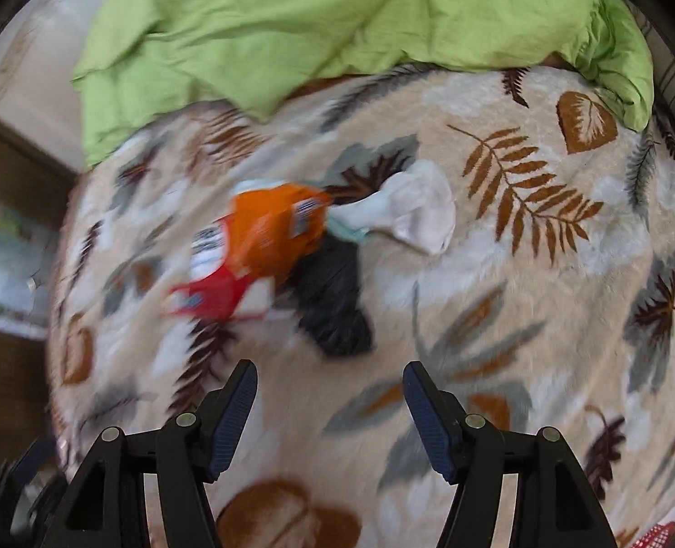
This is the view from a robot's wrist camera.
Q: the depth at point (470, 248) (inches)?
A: 7.8 inches
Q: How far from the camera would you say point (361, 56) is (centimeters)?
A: 27.4 centimeters
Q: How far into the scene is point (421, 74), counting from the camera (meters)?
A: 0.274 meters
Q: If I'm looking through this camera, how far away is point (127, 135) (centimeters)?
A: 35.2 centimeters
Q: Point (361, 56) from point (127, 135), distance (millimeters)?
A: 416 millimeters
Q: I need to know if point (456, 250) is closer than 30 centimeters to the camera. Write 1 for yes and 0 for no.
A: 1
